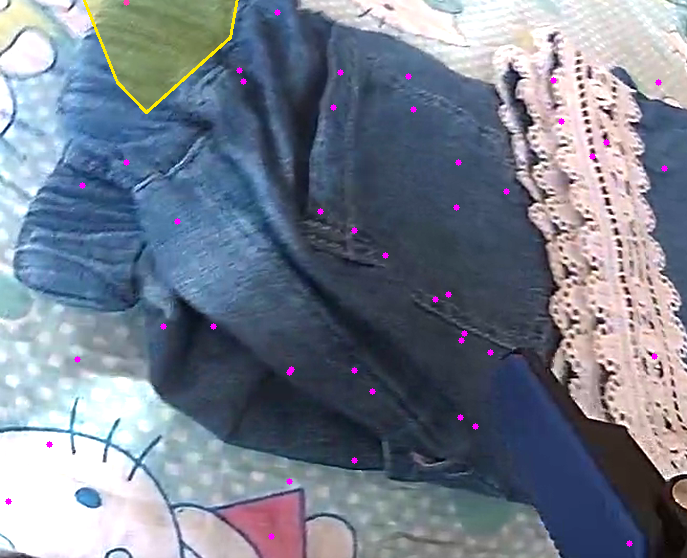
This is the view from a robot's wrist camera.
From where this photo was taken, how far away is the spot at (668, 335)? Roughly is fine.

I'd say 23 centimeters.

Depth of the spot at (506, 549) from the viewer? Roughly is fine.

The spot at (506, 549) sits about 19 centimeters away.

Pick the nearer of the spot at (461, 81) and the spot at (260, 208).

Closer: the spot at (260, 208)

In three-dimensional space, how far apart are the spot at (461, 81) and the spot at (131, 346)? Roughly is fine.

~17 centimeters

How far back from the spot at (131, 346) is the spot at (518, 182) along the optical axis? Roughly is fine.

Around 8 centimeters deeper.

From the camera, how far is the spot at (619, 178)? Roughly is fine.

Looks like 25 centimeters.

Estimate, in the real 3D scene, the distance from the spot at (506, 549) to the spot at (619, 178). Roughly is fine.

Roughly 15 centimeters in a straight line.

